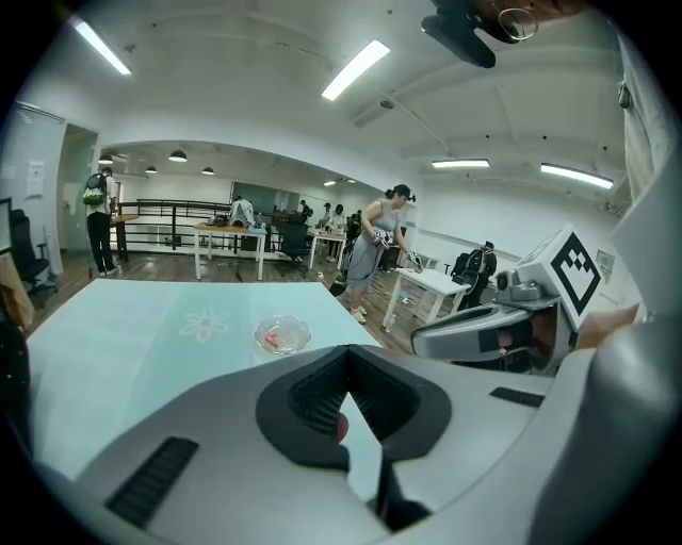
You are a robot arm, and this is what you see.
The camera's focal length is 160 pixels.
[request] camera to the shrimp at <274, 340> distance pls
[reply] Roughly 0.42 m.
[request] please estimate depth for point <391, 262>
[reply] Roughly 4.60 m.
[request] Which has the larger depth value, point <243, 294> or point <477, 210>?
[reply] Point <477, 210>.
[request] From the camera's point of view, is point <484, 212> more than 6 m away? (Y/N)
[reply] N.
